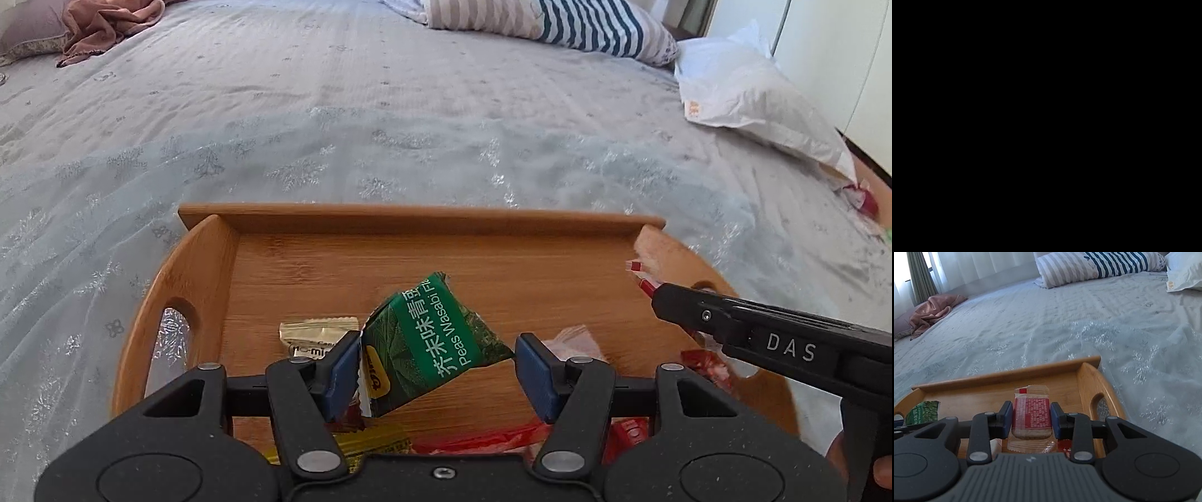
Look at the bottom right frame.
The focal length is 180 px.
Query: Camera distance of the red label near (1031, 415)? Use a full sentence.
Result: Relative to the camera, the red label near (1031, 415) sits at a depth of 13.0 cm.
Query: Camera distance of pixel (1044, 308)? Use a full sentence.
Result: Relative to the camera, pixel (1044, 308) sits at a depth of 60.4 cm.
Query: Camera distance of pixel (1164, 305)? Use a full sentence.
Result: Relative to the camera, pixel (1164, 305) sits at a depth of 43.9 cm.
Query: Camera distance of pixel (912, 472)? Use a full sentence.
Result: Relative to the camera, pixel (912, 472) sits at a depth of 3.9 cm.
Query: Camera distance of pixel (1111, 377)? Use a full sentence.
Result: Relative to the camera, pixel (1111, 377) sits at a depth of 24.8 cm.
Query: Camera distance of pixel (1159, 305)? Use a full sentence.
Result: Relative to the camera, pixel (1159, 305) sits at a depth of 44.6 cm.
